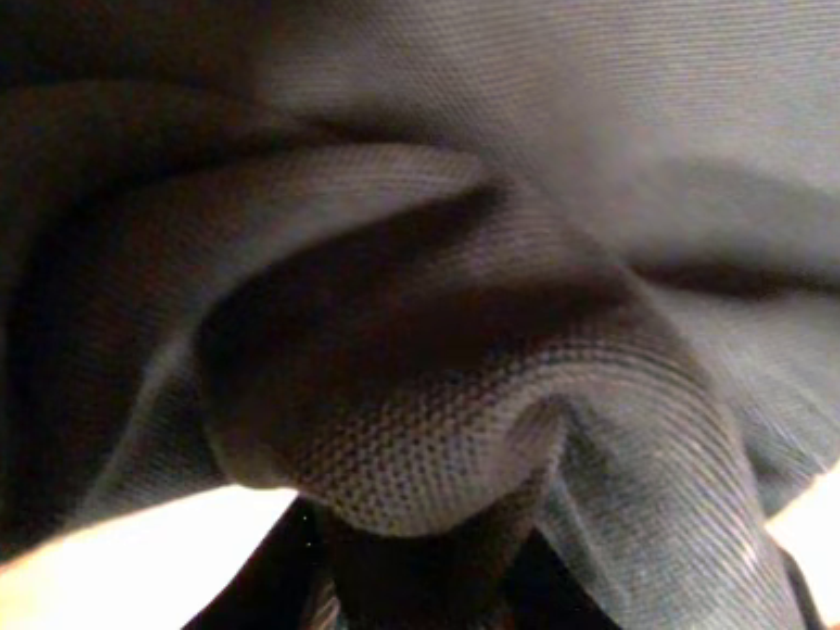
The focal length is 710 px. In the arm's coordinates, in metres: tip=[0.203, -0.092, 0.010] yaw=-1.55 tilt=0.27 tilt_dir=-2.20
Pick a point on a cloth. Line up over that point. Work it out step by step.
Cloth: pixel (433, 389)
Spot straight below the gripper: (376, 368)
Error right in the image ≈ -0.001 m
Error up in the image ≈ 0.035 m (measured parallel to the ground, though from here the point appears below the landing spot)
Image right, in the arm's axes = (cos(yaw), sin(yaw)) = (cos(-1.55), sin(-1.55)) = (0.021, -1.000)
Image up, in the arm's axes = (-sin(yaw), cos(yaw)) = (1.000, 0.021)
Move = error right × image right + error up × image up = -0.001 × (0.021, -1.000) + 0.035 × (1.000, 0.021) = (0.035, 0.002) m
Target = tip + move = (0.203, -0.092) + (0.035, 0.002) = (0.238, -0.090) m
Length of the move = √(0.035² + 0.002²) = 0.035 m
Lined up already (within 0.02 m)? 0.035 ≥ 0.02, so no
